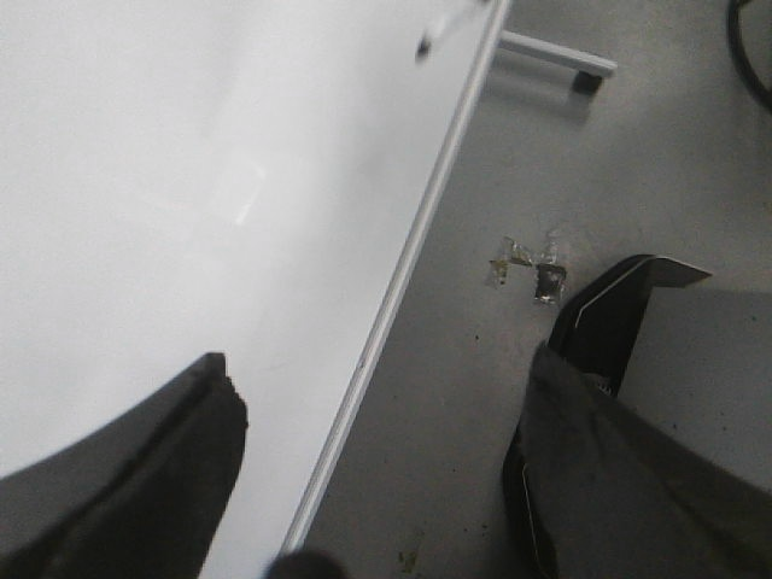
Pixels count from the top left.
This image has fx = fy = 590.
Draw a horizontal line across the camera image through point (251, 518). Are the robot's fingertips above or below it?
above
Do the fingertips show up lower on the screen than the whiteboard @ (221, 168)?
yes
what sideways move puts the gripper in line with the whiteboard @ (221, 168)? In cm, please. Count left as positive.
7.3
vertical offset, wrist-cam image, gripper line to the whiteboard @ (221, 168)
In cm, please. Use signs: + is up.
1.8
